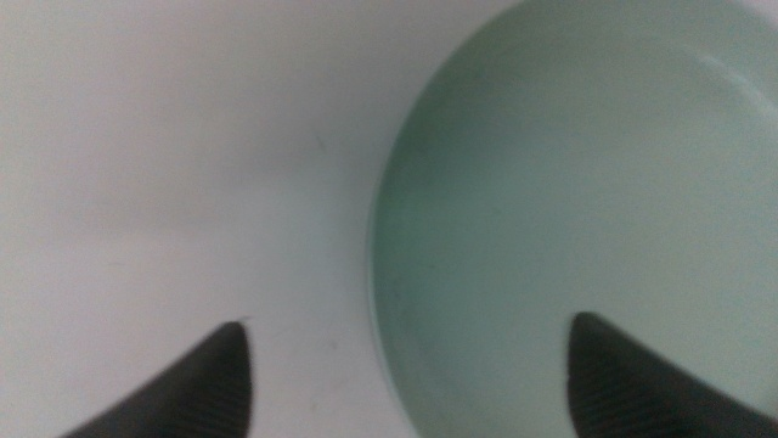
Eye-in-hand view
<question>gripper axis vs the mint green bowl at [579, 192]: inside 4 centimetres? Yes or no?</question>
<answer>No</answer>
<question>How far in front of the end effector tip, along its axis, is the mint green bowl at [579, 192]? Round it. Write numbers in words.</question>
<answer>Nine centimetres</answer>
